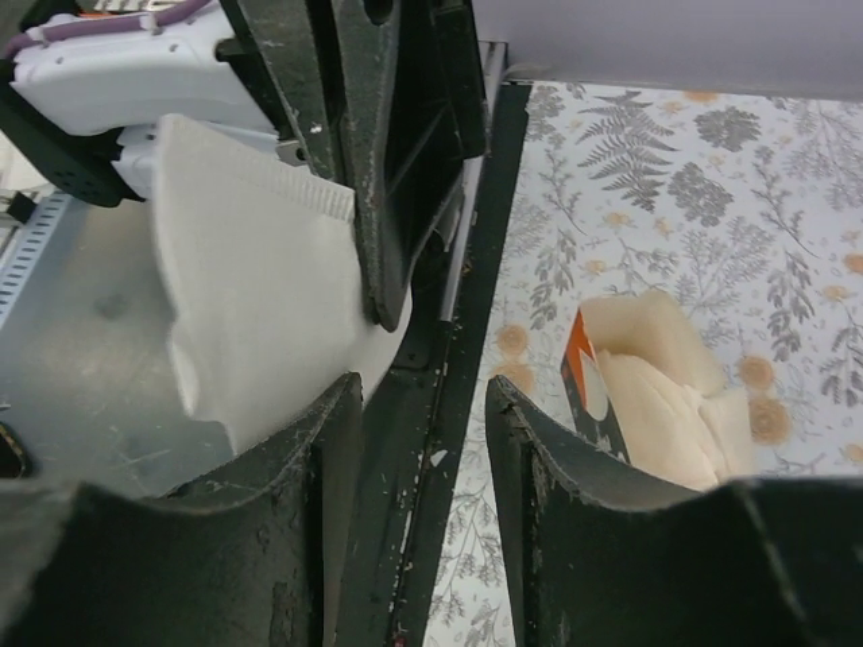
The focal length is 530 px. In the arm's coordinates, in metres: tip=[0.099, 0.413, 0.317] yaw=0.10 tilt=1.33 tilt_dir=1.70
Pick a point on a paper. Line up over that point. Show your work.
Paper: at (259, 263)
Spot straight below the gripper: (464, 506)
Gap right in the picture: about -0.031 m
Gap up in the picture: about 0.014 m
Picture right, in the arm's axes = (cos(yaw), sin(yaw)) = (cos(0.10), sin(0.10)) = (0.995, 0.100)
Picture up, in the arm's axes = (-sin(yaw), cos(yaw)) = (-0.100, 0.995)
Move = gap right * picture right + gap up * picture up = -0.031 * (0.995, 0.100) + 0.014 * (-0.100, 0.995) = (-0.032, 0.011) m
Target = tip + move = (0.099, 0.413) + (-0.032, 0.011) = (0.067, 0.424) m
Length of the move = sqrt((-0.032)^2 + 0.011^2) = 0.034 m
Lined up before the move (within 0.02 m)? 0.034 >= 0.02, so no
